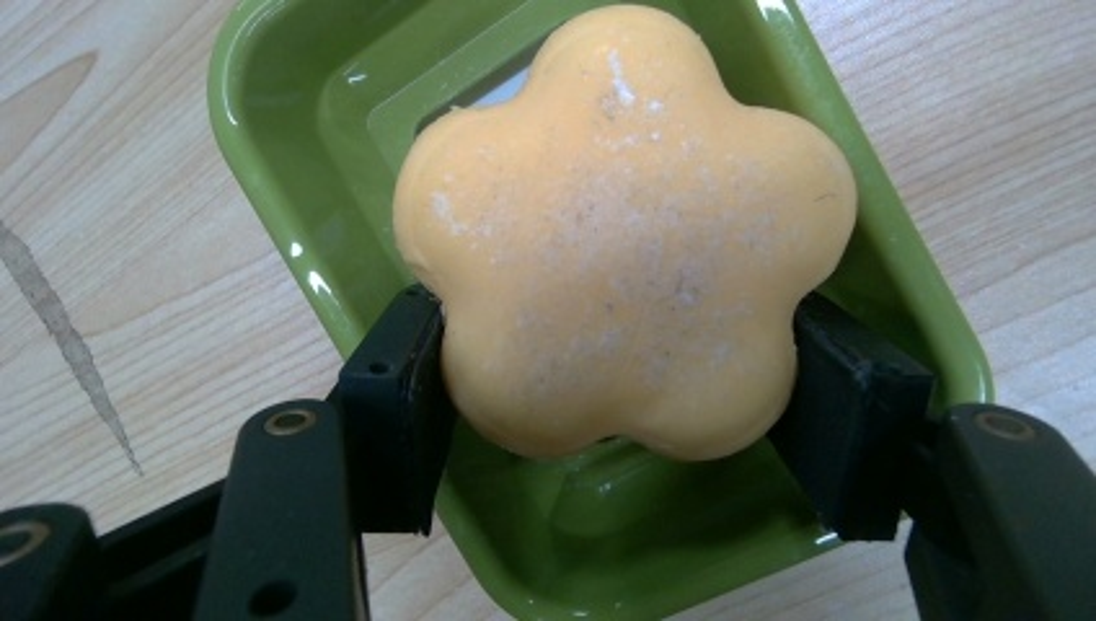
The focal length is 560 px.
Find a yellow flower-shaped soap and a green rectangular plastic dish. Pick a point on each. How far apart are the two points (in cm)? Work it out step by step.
Yellow flower-shaped soap: pixel (626, 210), depth ≈ 7.0 cm
Green rectangular plastic dish: pixel (606, 534), depth ≈ 11.8 cm
Offset across the image ≈ 5.9 cm
Depth offset = 11.8 − 7.0 = 4.8 cm
Straight-line distance = √(offset across the image² + depth offset²) = √(5.9² + 4.8²) = 7.6 cm
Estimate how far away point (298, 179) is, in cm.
10.1
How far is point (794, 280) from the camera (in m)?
0.073
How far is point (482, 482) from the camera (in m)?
0.096
